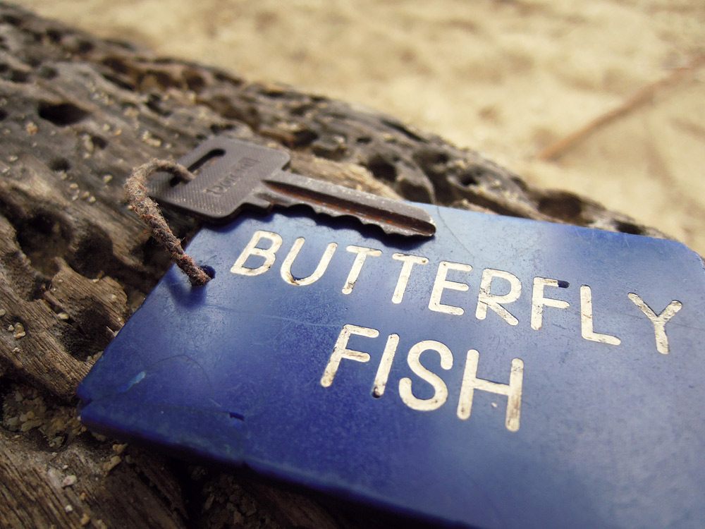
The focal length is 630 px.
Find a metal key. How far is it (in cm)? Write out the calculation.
Position in the image: (273, 187)
Edges: (157, 175), (432, 219)
Size in pixels = sqrt((432 - 157)**2 + (219 - 175)**2) = 278 px
Real size ~ 5.0 cm
Depth = focal length * real size / size in pixels = 630 * 5.0 / 278 = 11.3 cm
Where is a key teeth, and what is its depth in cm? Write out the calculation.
Position in the image: (385, 227)
Edges: (305, 204), (435, 231)
Size in pixels = sqrt((435 - 305)**2 + (231 - 204)**2) = 133 px
Real size ~ 2.2 cm
Depth = focal length * real size / size in pixels = 630 * 2.2 / 133 = 10.4 cm
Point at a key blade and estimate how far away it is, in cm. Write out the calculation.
Position in the image: (348, 204)
Edges: (262, 183), (434, 226)
Size in pixels = sqrt((434 - 262)**2 + (226 - 183)**2) = 177 px
Real size ~ 3.1 cm
Depth = focal length * real size / size in pixels = 630 * 3.1 / 177 = 11.0 cm
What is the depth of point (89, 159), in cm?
12.6
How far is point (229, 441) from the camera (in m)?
0.084
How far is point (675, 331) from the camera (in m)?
0.092
